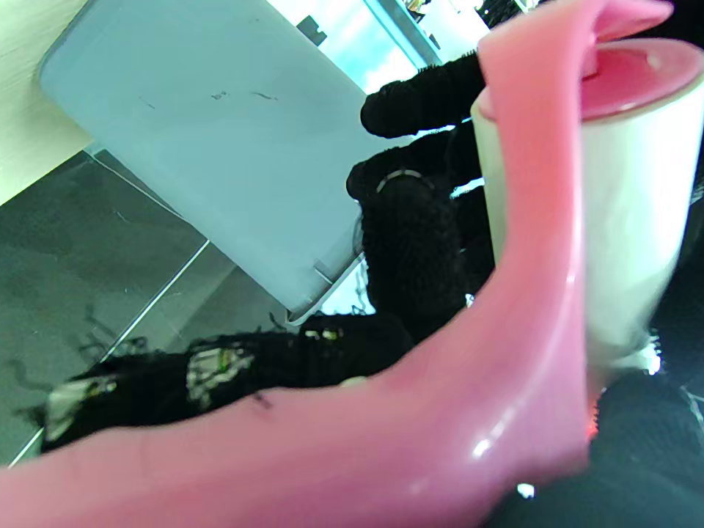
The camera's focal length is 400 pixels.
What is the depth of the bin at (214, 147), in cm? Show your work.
Actual span ~ 15.6 cm
Edge pixels: (161, 200), (302, 34)
Span in the image = sqrt((302 - 161)**2 + (200 - 34)**2) = 218 px
Distance from the camera = focal length * actual span / span in the image = 400 * 15.6 / 218 = 28.6 cm
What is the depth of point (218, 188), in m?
0.294
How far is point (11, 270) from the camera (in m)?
0.392
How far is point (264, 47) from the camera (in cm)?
27.4
